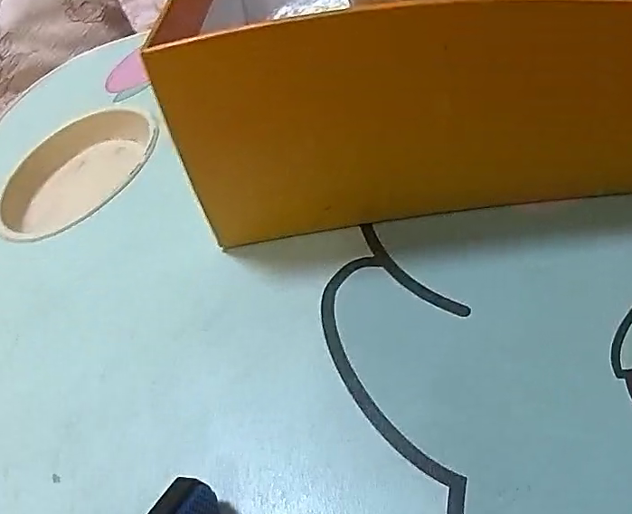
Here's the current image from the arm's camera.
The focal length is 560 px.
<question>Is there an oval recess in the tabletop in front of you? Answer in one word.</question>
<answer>Yes</answer>
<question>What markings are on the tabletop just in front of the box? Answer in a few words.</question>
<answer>thick dark curved lines</answer>
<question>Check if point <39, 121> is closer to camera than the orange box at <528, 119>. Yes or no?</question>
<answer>No.</answer>
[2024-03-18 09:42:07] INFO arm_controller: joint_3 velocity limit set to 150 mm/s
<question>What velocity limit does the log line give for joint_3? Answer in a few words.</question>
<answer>150 mm/s</answer>
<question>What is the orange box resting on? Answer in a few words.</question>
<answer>a pale mint-green table</answer>
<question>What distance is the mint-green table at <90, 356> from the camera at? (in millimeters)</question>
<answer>154</answer>
